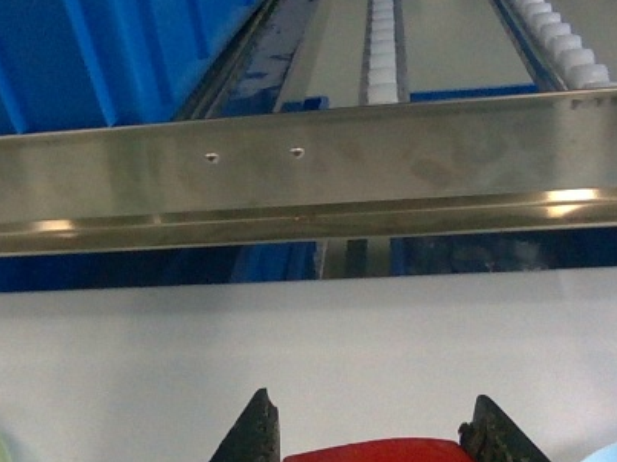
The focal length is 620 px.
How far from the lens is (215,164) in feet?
1.341

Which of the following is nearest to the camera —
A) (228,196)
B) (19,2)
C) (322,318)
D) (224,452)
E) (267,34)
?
(224,452)

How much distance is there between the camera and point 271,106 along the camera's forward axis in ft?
1.321

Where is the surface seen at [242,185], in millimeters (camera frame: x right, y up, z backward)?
(-44, 30, -417)

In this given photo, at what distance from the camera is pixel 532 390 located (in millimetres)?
414

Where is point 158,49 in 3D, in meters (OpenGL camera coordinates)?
(-0.097, 0.117, -0.405)

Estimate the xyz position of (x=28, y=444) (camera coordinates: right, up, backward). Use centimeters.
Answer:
(-20.3, -15.5, -43.5)

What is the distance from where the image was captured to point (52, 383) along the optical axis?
477mm

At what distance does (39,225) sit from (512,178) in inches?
13.33

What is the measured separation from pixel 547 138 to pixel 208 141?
0.210 metres

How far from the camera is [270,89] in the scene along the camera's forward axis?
0.428 meters

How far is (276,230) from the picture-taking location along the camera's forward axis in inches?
17.47

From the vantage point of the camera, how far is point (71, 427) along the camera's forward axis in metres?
0.442

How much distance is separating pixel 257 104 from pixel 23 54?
14.4 cm

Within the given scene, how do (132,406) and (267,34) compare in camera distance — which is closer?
(132,406)

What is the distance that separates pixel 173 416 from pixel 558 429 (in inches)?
10.45

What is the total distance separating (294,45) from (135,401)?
1.024 ft

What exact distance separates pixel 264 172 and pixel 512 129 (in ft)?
0.518

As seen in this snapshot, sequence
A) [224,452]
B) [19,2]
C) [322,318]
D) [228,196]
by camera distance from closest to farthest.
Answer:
[224,452] < [19,2] < [228,196] < [322,318]

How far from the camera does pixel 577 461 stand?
14.59 inches

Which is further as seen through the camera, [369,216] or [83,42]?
[369,216]

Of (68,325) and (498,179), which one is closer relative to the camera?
(498,179)

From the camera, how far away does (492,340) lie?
0.451 meters
